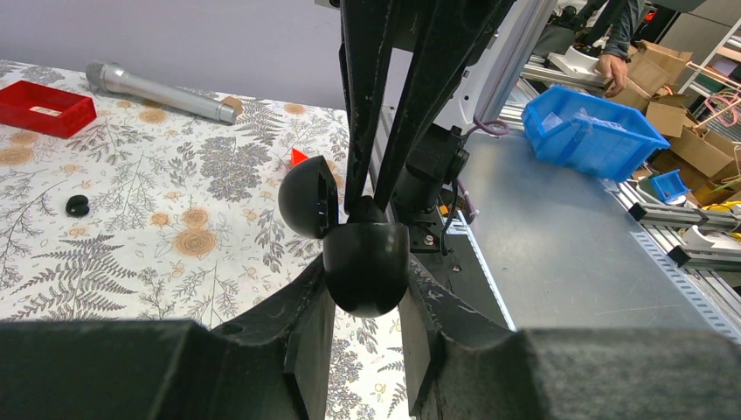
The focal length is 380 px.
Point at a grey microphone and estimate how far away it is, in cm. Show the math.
Pixel: (114, 79)
Endpoints: (86, 67), (234, 122)
Span in pixels = sqrt((234 - 86)**2 + (122 - 67)**2) = 158 px
Real span ~ 23.8 cm
Distance from the camera = focal length * real span / span in pixels = 380 * 23.8 / 158 = 57.2 cm
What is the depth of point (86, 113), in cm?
53.0
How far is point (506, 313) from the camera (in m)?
0.465
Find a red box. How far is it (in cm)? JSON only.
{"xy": [52, 102], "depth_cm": 53.7}
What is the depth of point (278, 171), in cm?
56.4
